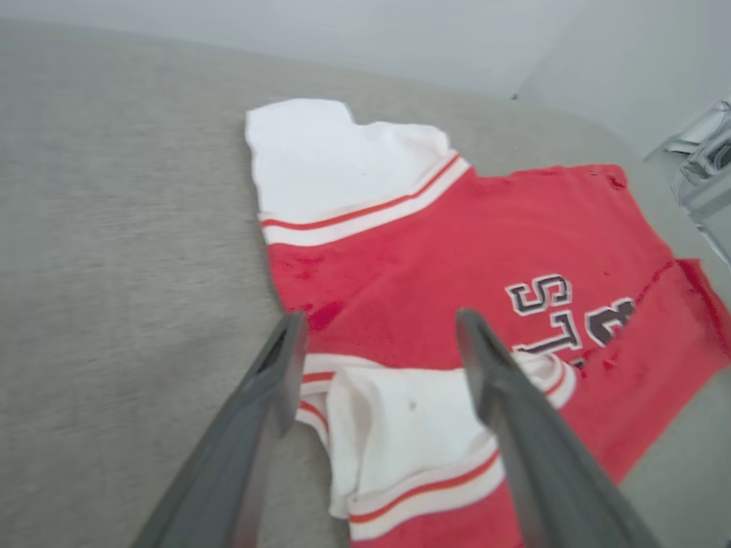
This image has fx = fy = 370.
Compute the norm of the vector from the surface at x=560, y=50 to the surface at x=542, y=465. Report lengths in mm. Around 794 mm
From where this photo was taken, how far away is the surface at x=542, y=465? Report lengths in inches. Around 2.4 in
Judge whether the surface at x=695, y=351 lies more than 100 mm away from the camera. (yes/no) Yes
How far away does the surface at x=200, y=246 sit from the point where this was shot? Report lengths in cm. Around 19.1 cm
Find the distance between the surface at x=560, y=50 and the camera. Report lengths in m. Around 0.639 m
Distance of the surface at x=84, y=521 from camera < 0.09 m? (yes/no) No
